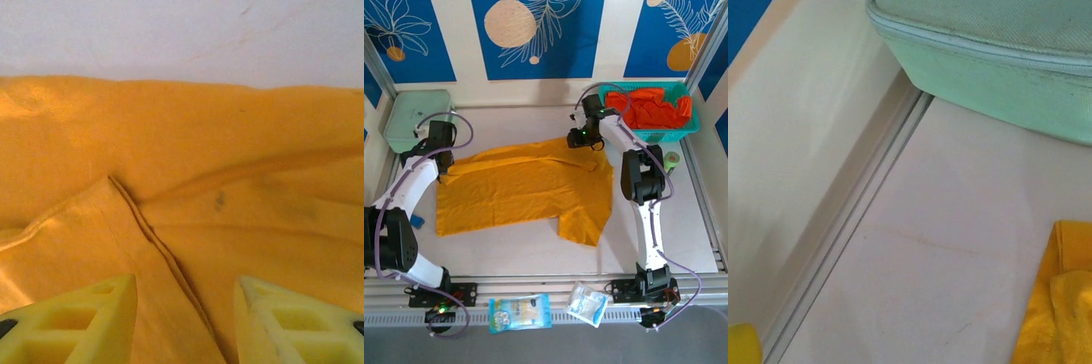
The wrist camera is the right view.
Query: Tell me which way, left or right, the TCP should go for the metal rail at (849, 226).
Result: left
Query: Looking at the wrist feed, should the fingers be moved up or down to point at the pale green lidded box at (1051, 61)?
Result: up
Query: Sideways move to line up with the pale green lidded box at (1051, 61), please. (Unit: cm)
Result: right: 6.3 cm
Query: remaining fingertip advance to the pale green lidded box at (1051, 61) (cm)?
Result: around 14.3 cm
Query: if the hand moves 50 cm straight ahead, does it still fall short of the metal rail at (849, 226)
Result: nope
